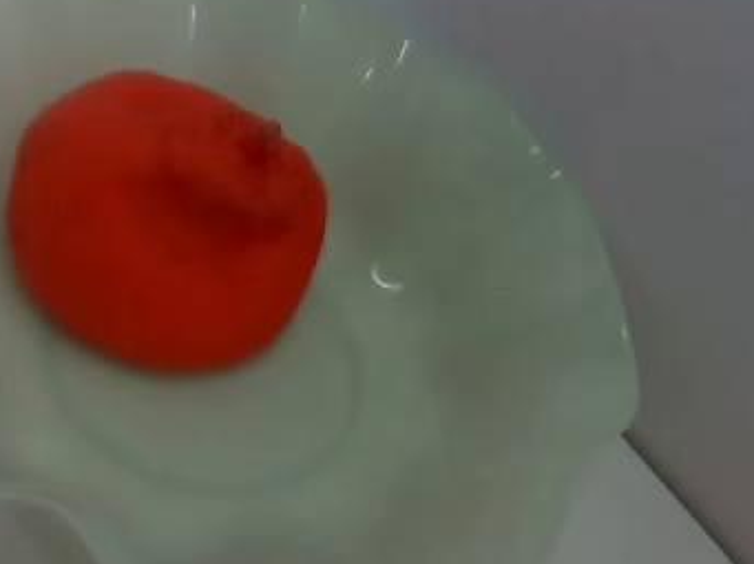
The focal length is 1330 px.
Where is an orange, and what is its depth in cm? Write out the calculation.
Location: (166, 246)
Edge pixels: (18, 153), (302, 295)
Apparent size = √((302 - 18)² + (295 - 153)²) = 318 px
Physical size ≈ 8.4 cm
Distance from the camera = focal length × physical size / apparent size = 1330 × 8.4 / 318 = 35.1 cm
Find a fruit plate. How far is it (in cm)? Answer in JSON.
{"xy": [463, 383], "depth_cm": 39.8}
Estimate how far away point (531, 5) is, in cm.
40.6
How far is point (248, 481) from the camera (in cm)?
36.0
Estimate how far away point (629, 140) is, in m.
0.398
